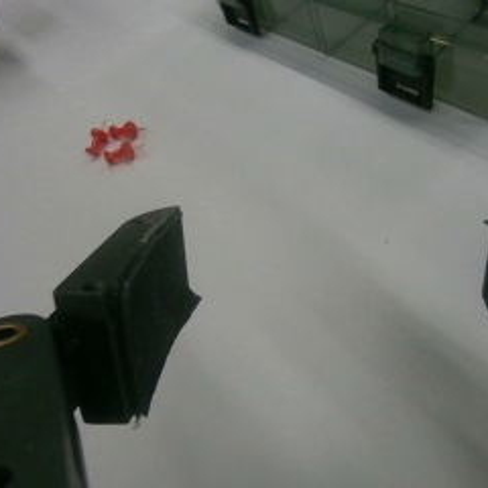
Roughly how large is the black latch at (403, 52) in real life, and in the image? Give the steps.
Physical size ≈ 2.9 cm
Edges: (403, 27), (403, 98)
Size in the image = 98 − 27 = 71 px
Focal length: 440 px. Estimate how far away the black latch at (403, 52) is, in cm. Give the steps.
Depth = focal length × physical size / size in the image = 440 × 2.9 / 71 = 18.0 cm
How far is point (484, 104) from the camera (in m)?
0.172
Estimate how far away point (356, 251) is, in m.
0.161
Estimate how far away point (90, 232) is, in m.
0.200
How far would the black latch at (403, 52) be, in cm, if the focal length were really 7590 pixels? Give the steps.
Depth = focal length × physical size / size in the image = 7590 × 2.9 / 71 = 310.0 cm
